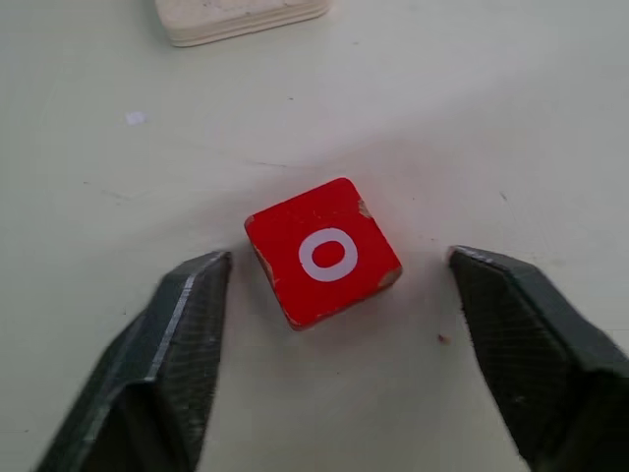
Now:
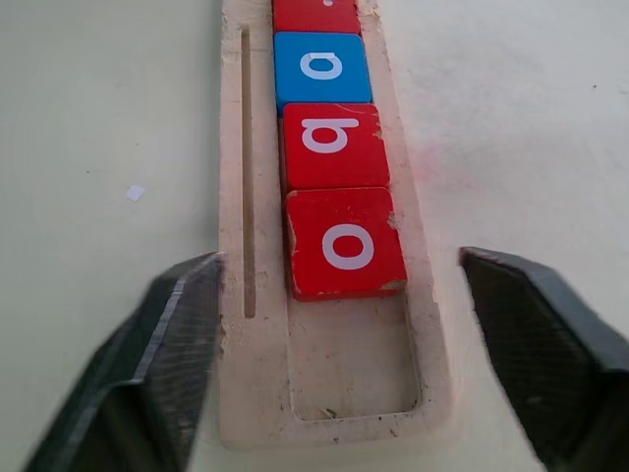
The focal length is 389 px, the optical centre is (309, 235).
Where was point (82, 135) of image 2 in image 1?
out of view
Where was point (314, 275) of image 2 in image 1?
moved
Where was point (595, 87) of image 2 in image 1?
out of view
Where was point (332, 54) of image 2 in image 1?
out of view
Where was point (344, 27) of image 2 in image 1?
out of view
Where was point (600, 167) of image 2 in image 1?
out of view
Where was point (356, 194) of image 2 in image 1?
moved
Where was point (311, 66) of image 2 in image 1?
out of view
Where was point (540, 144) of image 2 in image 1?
out of view
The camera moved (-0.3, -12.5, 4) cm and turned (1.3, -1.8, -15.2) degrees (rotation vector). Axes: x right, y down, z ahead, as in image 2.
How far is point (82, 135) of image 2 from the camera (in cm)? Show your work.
Match in image 1: out of view, so can't triangulate
Estimated depth ≈ 12.8 cm
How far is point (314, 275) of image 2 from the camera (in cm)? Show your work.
Match in image 1: it moved, so can't triangulate
Estimated depth ≈ 10.1 cm
